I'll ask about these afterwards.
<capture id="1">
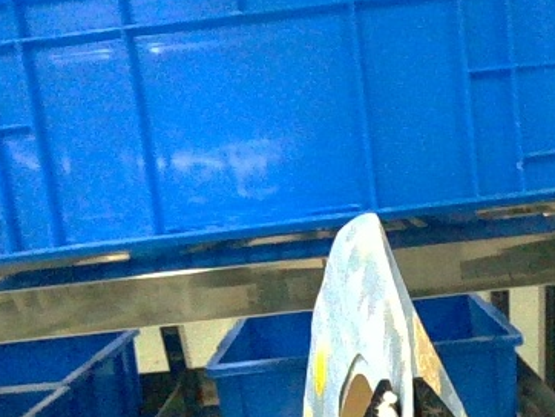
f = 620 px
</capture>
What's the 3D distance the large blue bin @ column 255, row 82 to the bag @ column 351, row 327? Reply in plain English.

My estimate is 26.2 centimetres.

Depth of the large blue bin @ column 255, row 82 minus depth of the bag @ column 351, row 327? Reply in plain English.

Roughly 24.0 centimetres.

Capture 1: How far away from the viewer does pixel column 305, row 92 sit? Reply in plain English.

Its depth is about 38.2 centimetres.

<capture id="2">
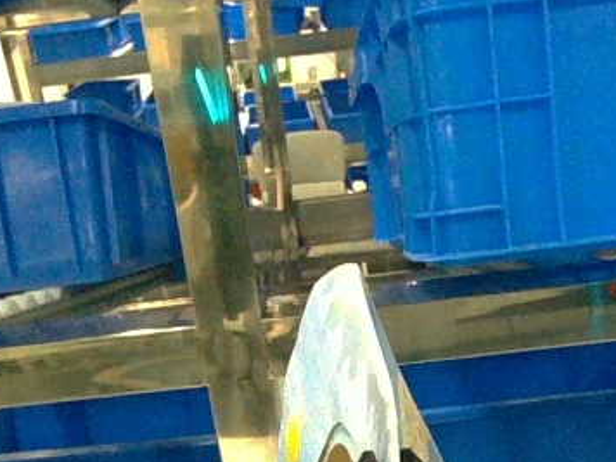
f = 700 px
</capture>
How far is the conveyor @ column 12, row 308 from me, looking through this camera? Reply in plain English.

It's roughly 57.0 centimetres from the lens.

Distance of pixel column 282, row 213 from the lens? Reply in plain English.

108.1 centimetres.

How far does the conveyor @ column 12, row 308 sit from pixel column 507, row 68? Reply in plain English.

About 42.4 centimetres.

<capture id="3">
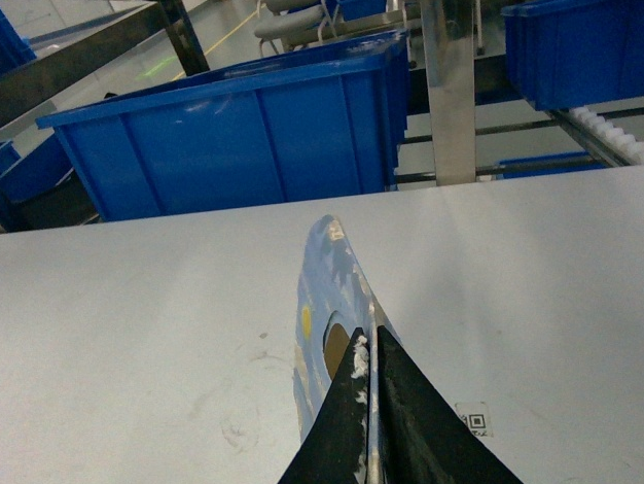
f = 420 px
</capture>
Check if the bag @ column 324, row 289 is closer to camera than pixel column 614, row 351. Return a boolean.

true

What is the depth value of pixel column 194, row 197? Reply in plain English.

The depth is 58.0 centimetres.

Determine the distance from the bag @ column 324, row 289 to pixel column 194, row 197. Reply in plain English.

Approximately 46.9 centimetres.

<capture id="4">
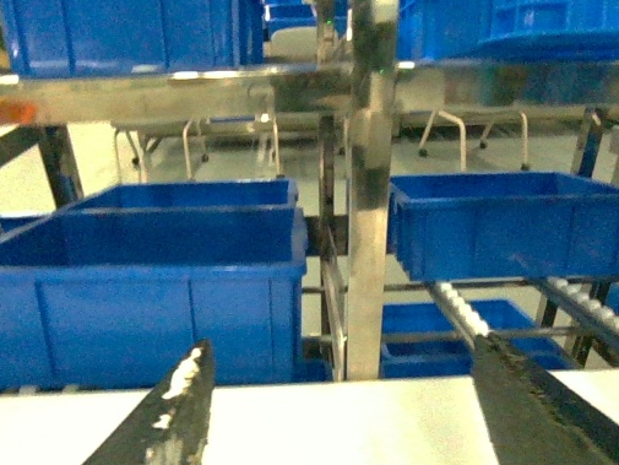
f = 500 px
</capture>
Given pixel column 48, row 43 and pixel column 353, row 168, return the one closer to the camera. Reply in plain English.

It looks like pixel column 353, row 168 is nearer.

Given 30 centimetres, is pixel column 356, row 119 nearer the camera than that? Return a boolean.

false

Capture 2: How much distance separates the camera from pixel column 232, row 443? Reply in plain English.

41.5 centimetres from the camera.

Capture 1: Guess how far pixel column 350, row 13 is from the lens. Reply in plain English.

It's 37.7 centimetres away.

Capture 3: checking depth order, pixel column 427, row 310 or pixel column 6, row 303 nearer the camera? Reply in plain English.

I'd say pixel column 427, row 310.

